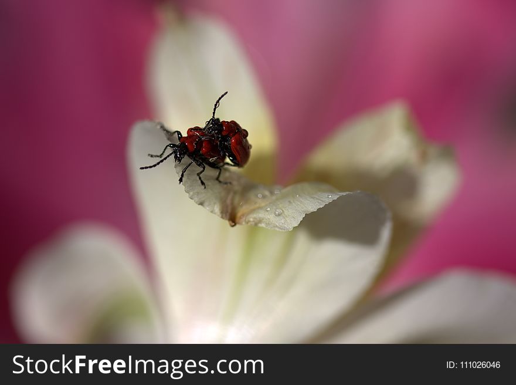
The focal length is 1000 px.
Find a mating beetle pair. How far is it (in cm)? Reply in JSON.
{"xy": [209, 146], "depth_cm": 10.1}
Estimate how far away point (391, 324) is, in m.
0.12
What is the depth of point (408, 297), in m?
0.12
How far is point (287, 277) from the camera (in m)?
0.12
